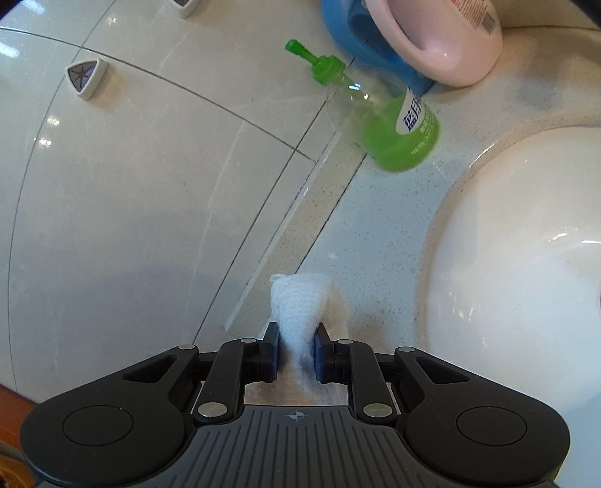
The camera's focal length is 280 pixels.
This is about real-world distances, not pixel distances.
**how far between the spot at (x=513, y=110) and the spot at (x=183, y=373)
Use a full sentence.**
Taking depth into account, the spot at (x=513, y=110) and the spot at (x=183, y=373) are 0.296m apart.

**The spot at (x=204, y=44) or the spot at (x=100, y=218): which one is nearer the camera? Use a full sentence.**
Between the spot at (x=204, y=44) and the spot at (x=100, y=218), the lens is nearest to the spot at (x=204, y=44).

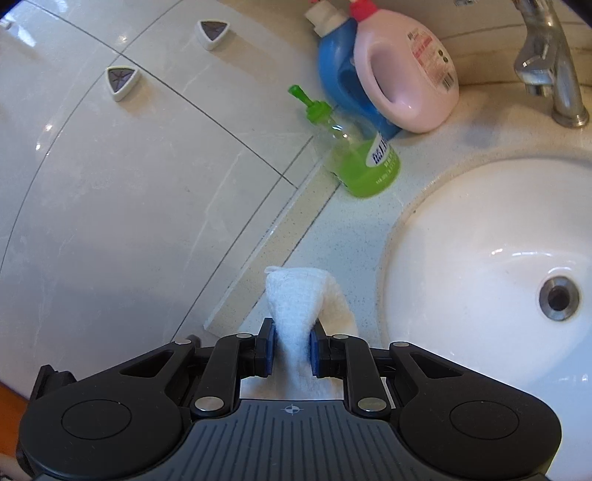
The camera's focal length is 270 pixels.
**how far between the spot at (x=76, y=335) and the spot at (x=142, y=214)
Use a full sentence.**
Taking depth into account, the spot at (x=76, y=335) and the spot at (x=142, y=214) are 0.220m apart.

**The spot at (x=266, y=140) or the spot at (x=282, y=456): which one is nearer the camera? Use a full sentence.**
Between the spot at (x=266, y=140) and the spot at (x=282, y=456), the lens is nearest to the spot at (x=282, y=456).

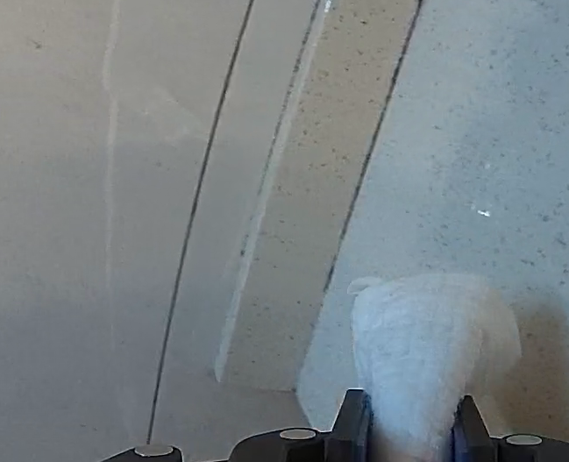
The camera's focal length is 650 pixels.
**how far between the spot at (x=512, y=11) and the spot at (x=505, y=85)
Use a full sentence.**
Taking depth into account, the spot at (x=512, y=11) and the spot at (x=505, y=85) are 0.031m apart.

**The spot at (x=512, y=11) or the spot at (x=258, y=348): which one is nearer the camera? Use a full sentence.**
Between the spot at (x=512, y=11) and the spot at (x=258, y=348), the lens is nearest to the spot at (x=512, y=11).

